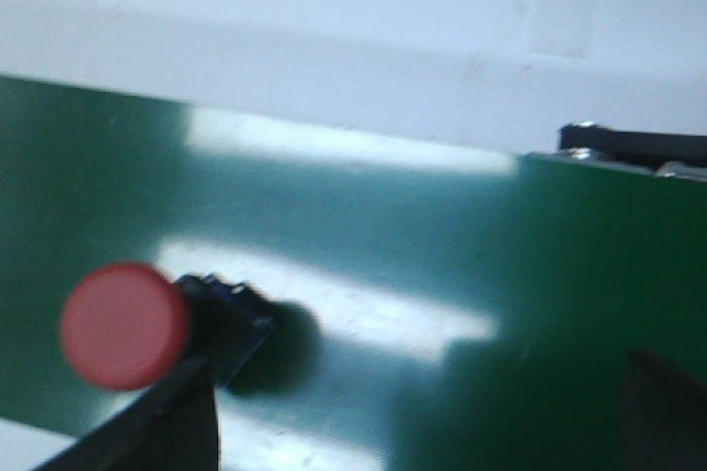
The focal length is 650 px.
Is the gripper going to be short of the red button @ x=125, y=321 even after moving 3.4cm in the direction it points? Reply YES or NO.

YES

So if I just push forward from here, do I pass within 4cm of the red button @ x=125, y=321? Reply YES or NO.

NO

